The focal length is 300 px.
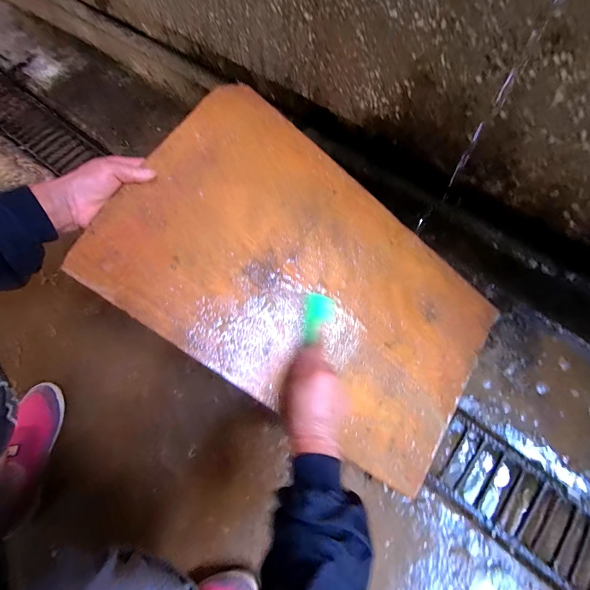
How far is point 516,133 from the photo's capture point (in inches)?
12.80

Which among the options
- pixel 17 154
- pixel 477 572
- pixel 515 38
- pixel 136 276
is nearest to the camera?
pixel 515 38

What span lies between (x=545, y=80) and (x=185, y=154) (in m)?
0.410

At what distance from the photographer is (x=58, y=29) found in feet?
3.243

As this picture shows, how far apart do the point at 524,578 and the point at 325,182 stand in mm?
677

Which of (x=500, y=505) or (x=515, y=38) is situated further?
(x=500, y=505)

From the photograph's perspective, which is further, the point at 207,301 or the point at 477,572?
the point at 477,572

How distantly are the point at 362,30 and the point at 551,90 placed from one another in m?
0.204

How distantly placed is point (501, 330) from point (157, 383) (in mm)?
671

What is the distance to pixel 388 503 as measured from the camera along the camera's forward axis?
1.597ft

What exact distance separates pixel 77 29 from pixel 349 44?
3.616 ft

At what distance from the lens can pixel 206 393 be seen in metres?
0.574

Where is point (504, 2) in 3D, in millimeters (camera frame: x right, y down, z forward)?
(175, -244, 255)

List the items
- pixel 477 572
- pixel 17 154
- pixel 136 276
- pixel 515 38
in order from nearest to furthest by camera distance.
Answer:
pixel 515 38 < pixel 136 276 < pixel 477 572 < pixel 17 154

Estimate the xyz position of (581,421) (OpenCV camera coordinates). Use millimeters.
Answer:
(501, 221, 531)

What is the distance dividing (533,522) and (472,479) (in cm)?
9.8

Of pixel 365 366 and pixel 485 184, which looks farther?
pixel 365 366

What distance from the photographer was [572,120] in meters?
0.287

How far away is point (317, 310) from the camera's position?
0.451 metres

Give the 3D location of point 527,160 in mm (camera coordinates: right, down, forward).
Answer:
(257, -149, 339)

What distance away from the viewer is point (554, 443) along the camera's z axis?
520mm

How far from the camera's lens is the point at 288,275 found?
1.468ft

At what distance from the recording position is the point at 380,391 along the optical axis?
480 millimetres
